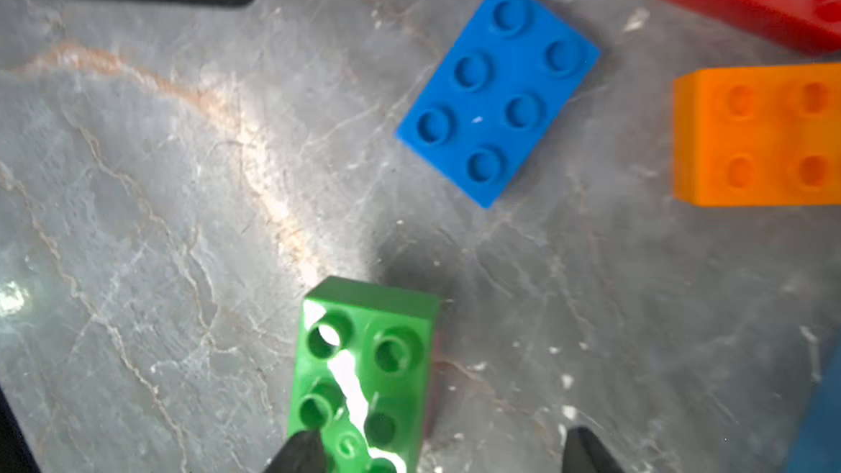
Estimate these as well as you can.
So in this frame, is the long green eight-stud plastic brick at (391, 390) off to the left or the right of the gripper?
Left
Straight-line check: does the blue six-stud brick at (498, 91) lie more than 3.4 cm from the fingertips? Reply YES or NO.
YES
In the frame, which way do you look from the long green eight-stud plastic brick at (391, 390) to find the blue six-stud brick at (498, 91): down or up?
Up
